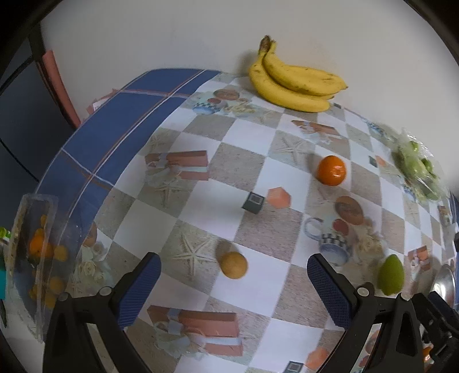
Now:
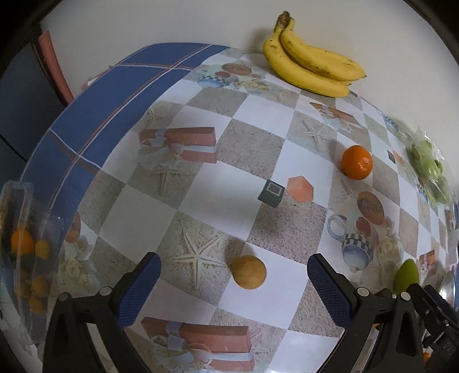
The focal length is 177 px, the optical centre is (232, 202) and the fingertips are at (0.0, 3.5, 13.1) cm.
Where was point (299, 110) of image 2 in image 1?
[280, 129]
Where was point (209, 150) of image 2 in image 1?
[203, 169]
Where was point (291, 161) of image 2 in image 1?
[271, 175]
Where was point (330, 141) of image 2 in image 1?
[308, 154]
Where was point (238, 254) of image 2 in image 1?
[226, 252]
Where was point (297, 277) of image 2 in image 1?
[277, 271]
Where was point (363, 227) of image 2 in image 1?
[341, 227]
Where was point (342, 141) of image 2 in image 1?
[319, 153]
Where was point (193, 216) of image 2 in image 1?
[190, 223]
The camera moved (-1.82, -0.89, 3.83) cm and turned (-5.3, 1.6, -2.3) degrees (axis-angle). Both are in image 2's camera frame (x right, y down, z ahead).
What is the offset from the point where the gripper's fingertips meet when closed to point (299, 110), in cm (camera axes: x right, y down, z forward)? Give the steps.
Same point in image 1: (280, 129)
Lens distortion: too large to triangulate
Depth: about 21.0 cm
Right of the camera: about 9.3 cm
Down from the camera: about -12.7 cm
Offset = (right, down, depth) - fingertips = (9.3, -12.7, 21.0) - (0.0, 3.5, 13.1) = (9.3, -16.2, 7.9) cm
Would the fingertips close on that exact spot? no
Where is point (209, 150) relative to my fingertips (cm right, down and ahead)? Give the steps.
Same point in image 1: (203, 169)
Lens distortion: too large to triangulate
Depth: about 17.6 cm
Right of the camera: about -2.4 cm
Down from the camera: about -5.4 cm
Offset = (right, down, depth) - fingertips = (-2.4, -5.4, 17.6) - (0.0, 3.5, 13.1) = (-2.4, -8.9, 4.5) cm
Would the fingertips close on that exact spot? no
